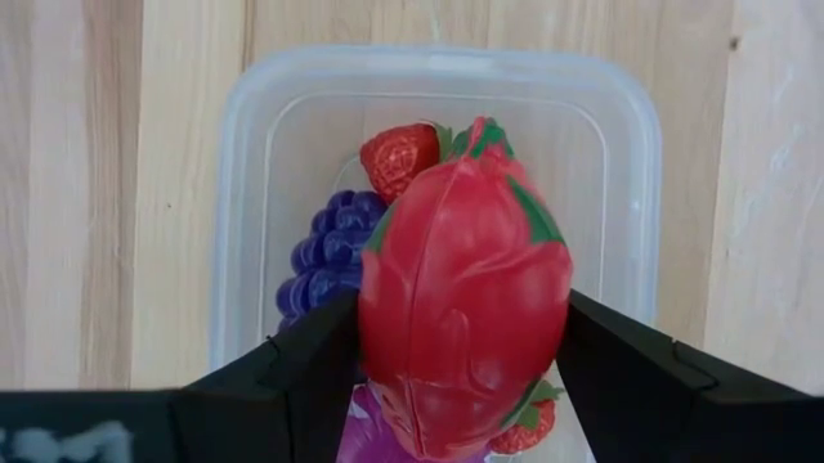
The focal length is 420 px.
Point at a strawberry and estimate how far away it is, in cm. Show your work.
Location: (395, 157)
Endpoints: (369, 179), (435, 127)
Span in pixels = √((435 − 369)² + (179 − 127)²) = 84 px
Physical span ≈ 2.8 cm
Distance = focal length × physical span / span in pixels = 420 × 2.8 / 84 = 14.0 cm
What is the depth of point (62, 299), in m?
0.17
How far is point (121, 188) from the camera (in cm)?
17.1
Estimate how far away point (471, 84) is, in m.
0.16
